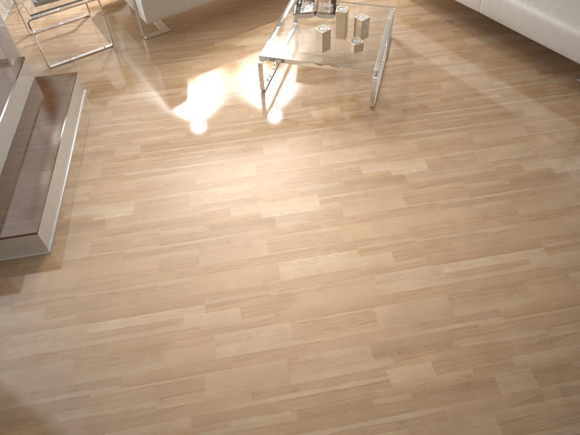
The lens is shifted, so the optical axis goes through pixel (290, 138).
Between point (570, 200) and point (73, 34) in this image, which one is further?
point (73, 34)

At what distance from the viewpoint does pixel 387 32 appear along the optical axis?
3044 millimetres

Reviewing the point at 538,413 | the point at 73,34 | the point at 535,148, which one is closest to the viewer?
the point at 538,413

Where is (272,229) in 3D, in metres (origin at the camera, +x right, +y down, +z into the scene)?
(-0.08, 0.43, 2.33)

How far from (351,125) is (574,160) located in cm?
116

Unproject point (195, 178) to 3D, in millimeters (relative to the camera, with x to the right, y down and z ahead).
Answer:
(-490, 208, 2575)

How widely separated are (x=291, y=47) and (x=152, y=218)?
127cm

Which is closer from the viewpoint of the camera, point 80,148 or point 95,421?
point 95,421

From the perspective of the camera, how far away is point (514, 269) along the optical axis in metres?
2.13

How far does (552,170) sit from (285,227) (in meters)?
1.39

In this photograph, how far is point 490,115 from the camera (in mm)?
2832

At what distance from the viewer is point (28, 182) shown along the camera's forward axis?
2.39m

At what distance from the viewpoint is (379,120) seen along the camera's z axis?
2838 millimetres

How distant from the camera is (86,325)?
6.62 feet

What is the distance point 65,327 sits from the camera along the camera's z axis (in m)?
2.02

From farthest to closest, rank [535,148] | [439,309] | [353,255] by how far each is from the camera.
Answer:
[535,148], [353,255], [439,309]

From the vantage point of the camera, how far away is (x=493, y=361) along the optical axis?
186 cm

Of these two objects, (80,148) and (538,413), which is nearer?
(538,413)

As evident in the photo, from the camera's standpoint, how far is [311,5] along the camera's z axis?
3.21 metres

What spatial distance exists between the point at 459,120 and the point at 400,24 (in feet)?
3.46

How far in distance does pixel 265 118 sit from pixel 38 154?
1.22 m

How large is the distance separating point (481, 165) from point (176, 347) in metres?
1.70

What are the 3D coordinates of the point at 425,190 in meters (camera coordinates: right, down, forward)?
(0.67, 0.26, 2.46)
